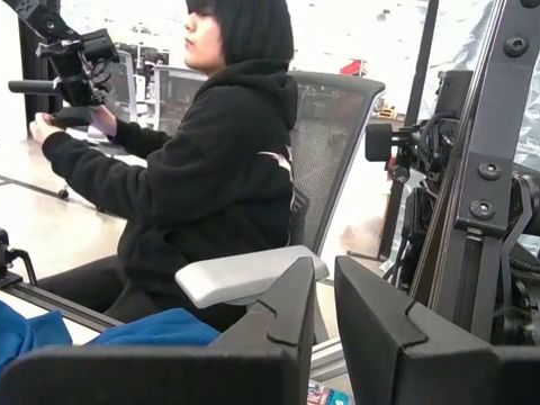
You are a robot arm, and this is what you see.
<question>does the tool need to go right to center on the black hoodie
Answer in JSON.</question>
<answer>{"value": false}</answer>
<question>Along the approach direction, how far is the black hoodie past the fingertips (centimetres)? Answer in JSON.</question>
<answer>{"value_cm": 37.5}</answer>
